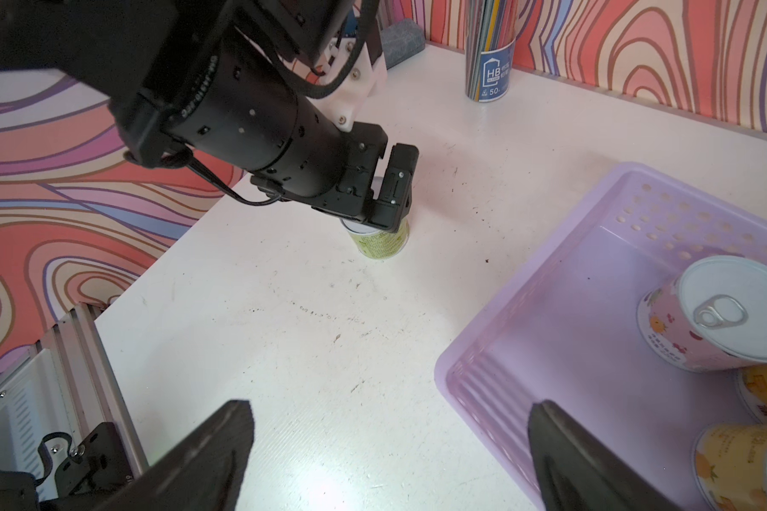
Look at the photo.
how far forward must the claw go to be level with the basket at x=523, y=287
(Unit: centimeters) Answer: That'd be 14.2cm.
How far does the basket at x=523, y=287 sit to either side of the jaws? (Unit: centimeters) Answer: Approximately 10.6cm to the right.
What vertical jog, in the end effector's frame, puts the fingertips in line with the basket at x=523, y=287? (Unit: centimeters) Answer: The gripper should go 4.3cm down.
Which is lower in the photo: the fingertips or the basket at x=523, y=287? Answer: The fingertips are lower in the photo.
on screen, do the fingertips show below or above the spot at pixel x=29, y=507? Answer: In the image, the fingertips are above the spot at pixel x=29, y=507.
